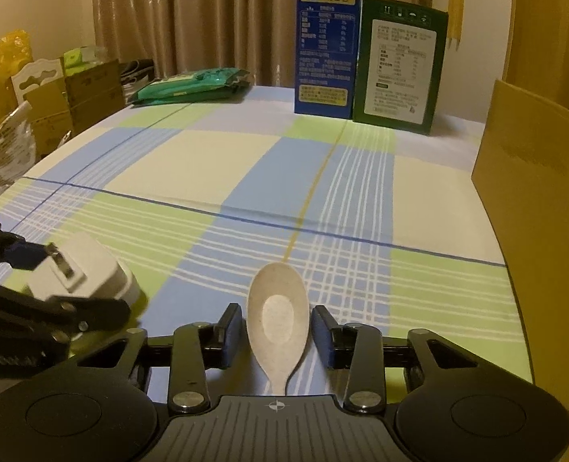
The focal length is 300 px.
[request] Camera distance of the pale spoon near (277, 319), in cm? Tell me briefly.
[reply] The pale spoon near (277, 319) sits about 14.4 centimeters away.
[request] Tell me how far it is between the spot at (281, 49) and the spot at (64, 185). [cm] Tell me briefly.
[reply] About 124.2 centimeters apart.
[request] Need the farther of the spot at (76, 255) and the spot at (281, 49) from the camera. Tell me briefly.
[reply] the spot at (281, 49)
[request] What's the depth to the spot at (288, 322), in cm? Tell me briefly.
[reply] That's 14.3 centimeters.
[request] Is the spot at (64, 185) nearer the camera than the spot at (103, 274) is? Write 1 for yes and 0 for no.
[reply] 0
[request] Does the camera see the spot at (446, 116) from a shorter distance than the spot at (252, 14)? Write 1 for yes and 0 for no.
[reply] 1
